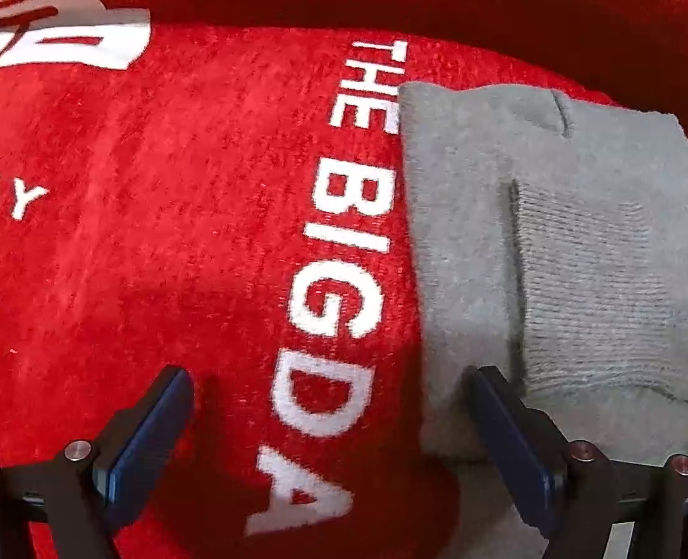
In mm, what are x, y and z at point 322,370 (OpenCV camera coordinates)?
(-8, 32, 137)

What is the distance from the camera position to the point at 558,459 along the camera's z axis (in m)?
0.07

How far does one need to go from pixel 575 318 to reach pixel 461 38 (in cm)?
18.6

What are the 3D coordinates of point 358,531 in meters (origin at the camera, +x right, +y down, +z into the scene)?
(0.006, 0.088, 0.116)

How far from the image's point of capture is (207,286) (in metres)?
0.15

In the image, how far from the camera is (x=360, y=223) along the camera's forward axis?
0.16m

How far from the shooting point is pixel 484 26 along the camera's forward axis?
0.625 ft

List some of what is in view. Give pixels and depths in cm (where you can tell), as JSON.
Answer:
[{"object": "ribbed cuff", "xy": [636, 286]}, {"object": "grey knit garment", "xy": [599, 249], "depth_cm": 13.9}, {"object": "red cloth", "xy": [105, 274], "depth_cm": 16.1}]

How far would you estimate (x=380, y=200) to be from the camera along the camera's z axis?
0.537 feet

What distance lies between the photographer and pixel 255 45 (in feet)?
0.72

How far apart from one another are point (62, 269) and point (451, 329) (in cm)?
18.9

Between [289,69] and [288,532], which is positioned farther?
[289,69]

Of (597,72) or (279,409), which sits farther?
(597,72)

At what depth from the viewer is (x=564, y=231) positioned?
0.463 feet

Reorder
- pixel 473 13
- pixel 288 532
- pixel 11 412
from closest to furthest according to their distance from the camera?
pixel 288 532
pixel 11 412
pixel 473 13

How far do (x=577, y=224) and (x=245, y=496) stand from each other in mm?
169

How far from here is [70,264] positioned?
6.57 inches
